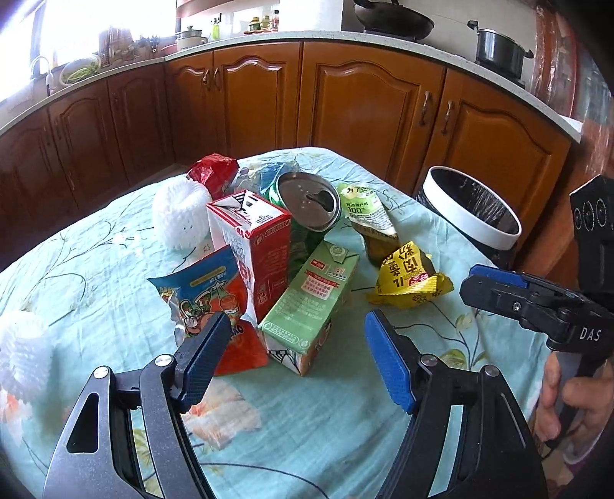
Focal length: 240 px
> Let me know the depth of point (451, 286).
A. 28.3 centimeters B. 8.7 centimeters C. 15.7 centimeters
C
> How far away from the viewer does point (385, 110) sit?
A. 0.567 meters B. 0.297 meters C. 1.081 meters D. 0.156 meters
A
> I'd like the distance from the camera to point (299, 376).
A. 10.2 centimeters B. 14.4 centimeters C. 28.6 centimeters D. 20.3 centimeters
B
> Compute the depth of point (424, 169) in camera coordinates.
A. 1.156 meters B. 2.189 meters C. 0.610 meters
C
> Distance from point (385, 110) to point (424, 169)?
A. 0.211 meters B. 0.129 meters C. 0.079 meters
A
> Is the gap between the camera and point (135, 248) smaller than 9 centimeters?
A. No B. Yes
A
